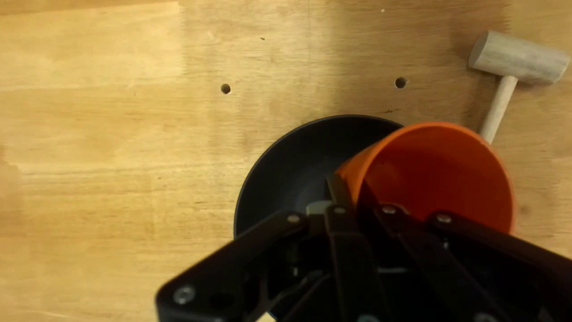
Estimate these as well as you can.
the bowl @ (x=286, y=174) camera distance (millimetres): 267
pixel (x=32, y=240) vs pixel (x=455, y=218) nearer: pixel (x=455, y=218)
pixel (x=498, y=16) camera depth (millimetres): 276
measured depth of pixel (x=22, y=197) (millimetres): 351
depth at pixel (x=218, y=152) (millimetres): 314
